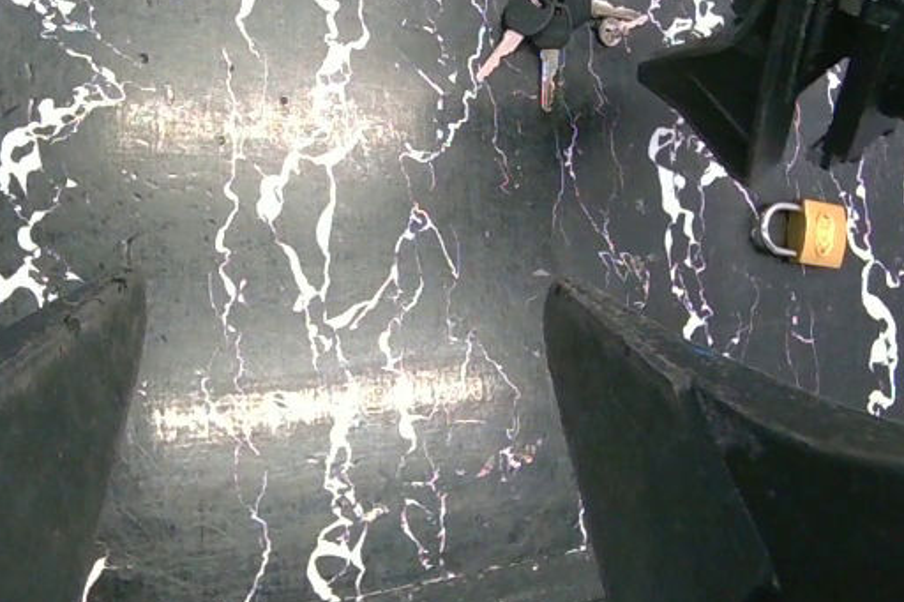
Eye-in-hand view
<question>need width of the small brass padlock
[m] Leave out the unit.</question>
<answer>0.050</answer>
<question>For this image, determine the depth of the small brass padlock. [m] Leave out the unit.</question>
<answer>0.428</answer>
